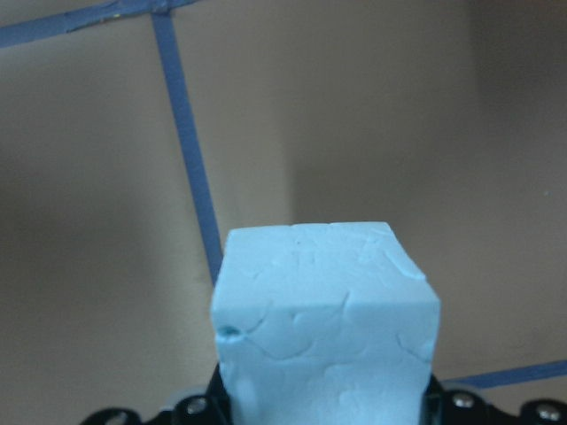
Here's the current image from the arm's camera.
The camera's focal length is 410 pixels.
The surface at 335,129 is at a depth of 21.6 centimetres.
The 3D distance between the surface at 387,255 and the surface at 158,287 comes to 14.5 centimetres.
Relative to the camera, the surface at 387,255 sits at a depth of 14.0 centimetres.
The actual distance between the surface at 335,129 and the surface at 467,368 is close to 15.7 centimetres.
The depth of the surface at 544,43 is 20.5 centimetres.
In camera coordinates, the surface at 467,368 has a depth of 23.8 centimetres.
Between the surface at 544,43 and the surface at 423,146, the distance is 7.7 centimetres.
